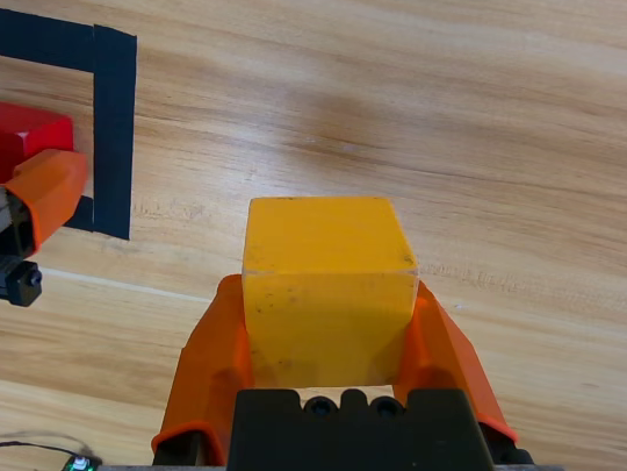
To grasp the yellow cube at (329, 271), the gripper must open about 4.4 cm.
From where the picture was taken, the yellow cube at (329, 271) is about 10.9 cm away.
